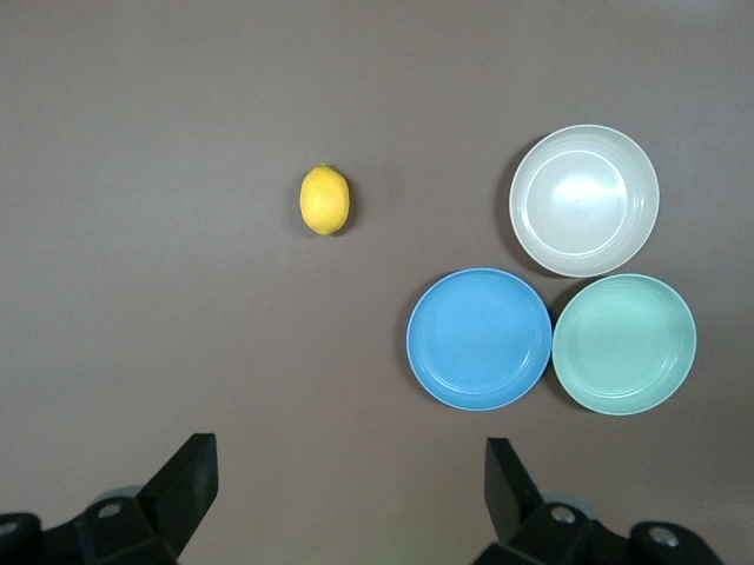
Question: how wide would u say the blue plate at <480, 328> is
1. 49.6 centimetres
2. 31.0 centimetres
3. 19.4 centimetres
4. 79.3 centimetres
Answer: 3.

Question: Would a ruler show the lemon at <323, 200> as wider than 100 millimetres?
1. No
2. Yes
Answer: 1.

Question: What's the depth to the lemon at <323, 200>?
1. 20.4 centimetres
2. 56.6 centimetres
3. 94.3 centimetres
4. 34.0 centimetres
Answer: 2.

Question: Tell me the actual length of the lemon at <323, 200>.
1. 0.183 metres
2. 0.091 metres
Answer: 2.

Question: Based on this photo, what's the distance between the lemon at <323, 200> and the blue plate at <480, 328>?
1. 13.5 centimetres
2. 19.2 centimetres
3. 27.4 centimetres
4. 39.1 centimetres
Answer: 3.

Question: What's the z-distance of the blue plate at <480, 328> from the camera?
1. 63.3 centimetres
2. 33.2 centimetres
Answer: 1.

